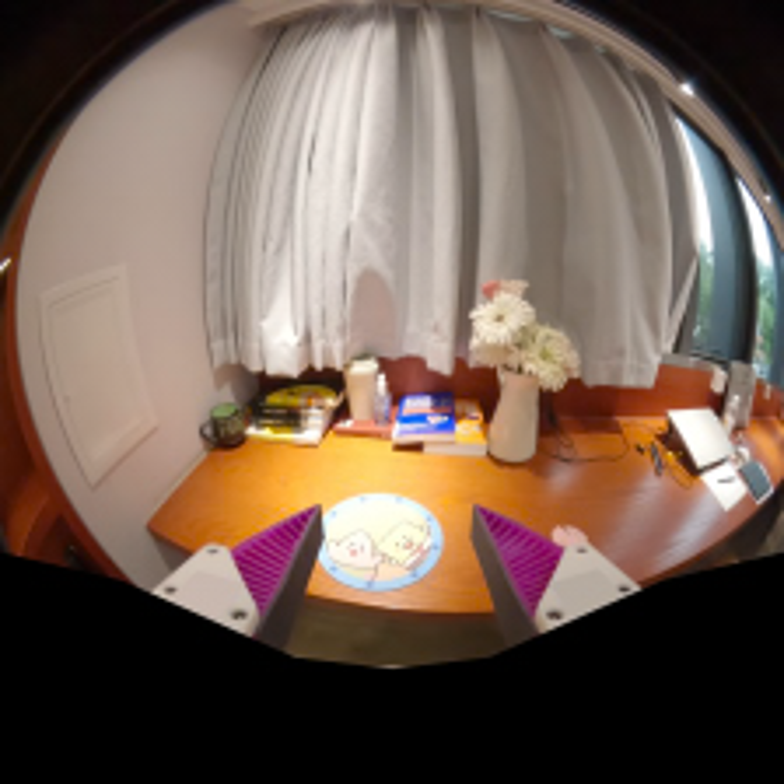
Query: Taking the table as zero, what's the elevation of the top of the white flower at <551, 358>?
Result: Approx. 30.5 cm
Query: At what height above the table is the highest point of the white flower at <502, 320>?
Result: Approx. 36.2 cm
